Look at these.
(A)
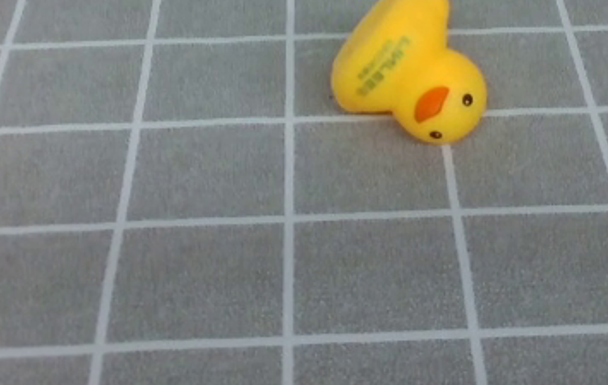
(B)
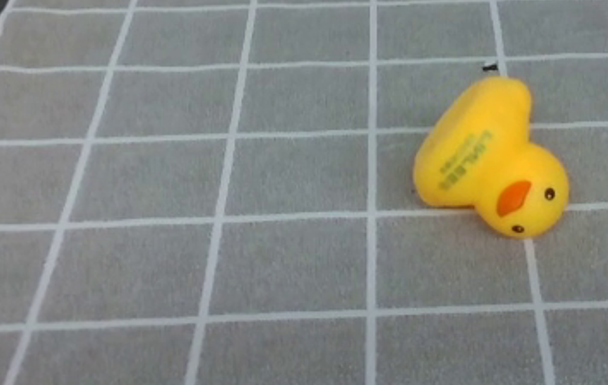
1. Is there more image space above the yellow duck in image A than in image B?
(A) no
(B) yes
A
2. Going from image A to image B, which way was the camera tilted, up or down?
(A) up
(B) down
A
